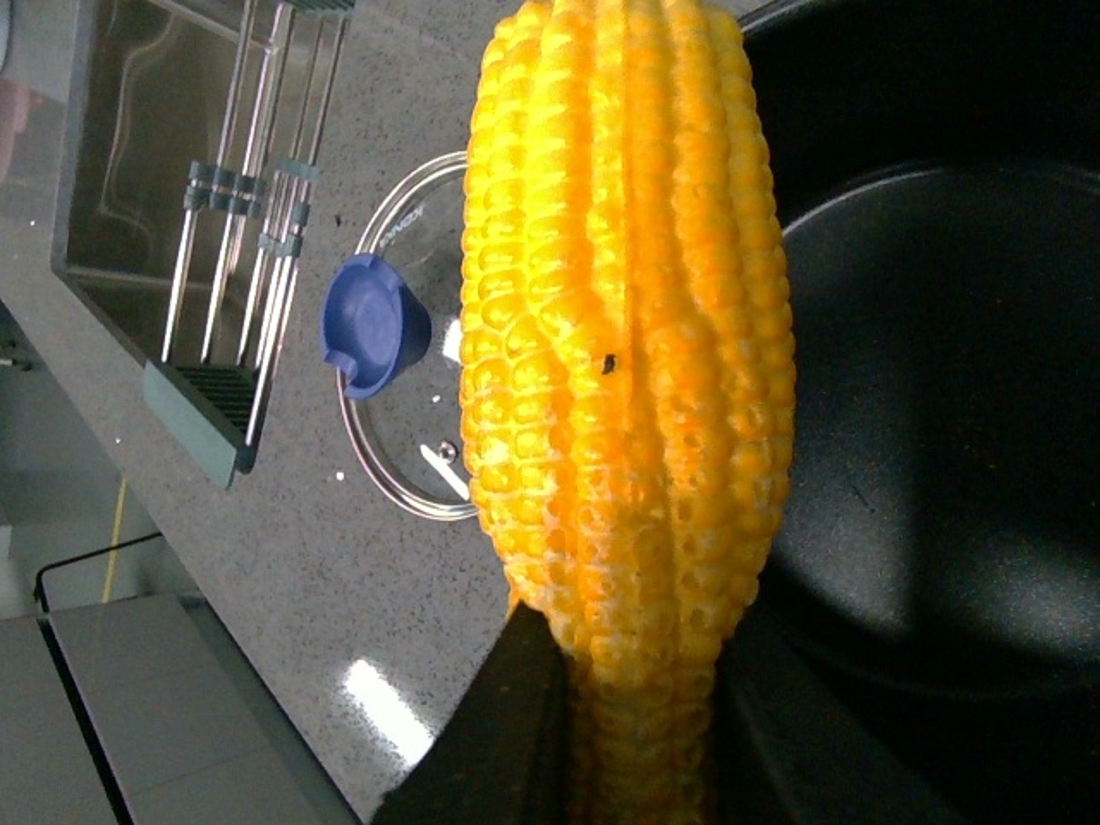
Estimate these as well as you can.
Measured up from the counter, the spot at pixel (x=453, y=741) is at 0.173 metres.
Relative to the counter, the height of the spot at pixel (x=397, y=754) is 0.000 metres.
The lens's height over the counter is 0.213 metres.
